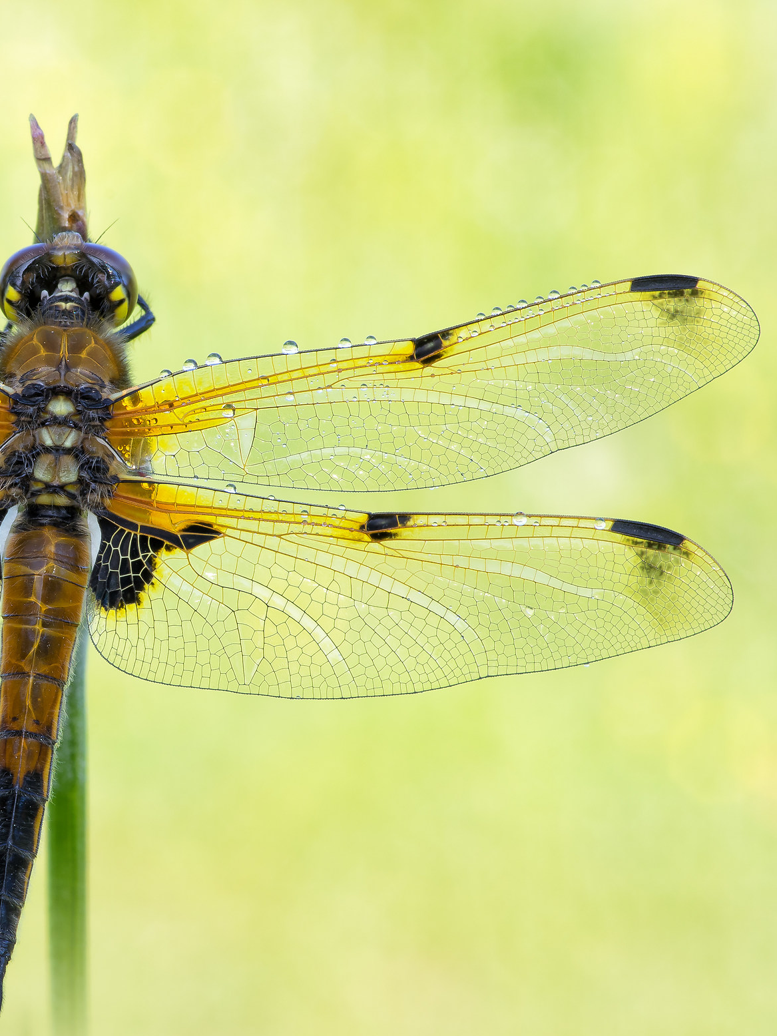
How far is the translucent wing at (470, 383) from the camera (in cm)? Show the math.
Endpoints: (128, 464), (757, 338)
Physical span ~ 3.6 cm
Span in the image = sqrt((757 - 128)**2 + (464 - 338)**2) = 641 px
Focal length ~ 6650 px
Depth = focal length * physical span / span in the image = 6650 * 3.6 / 641 = 37.3 cm
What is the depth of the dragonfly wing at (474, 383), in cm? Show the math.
Endpoints: (114, 448), (757, 321)
Physical span ~ 3.7 cm
Span in the image = sqrt((757 - 114)**2 + (448 - 321)**2) = 655 px
Depth = focal length * physical span / span in the image = 6650 * 3.7 / 655 = 37.6 cm
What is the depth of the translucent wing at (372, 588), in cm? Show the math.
Endpoints: (91, 572), (721, 620)
Physical span ~ 3.5 cm
Span in the image = sqrt((721 - 91)**2 + (620 - 572)**2) = 632 px
Depth = focal length * physical span / span in the image = 6650 * 3.5 / 632 = 36.8 cm
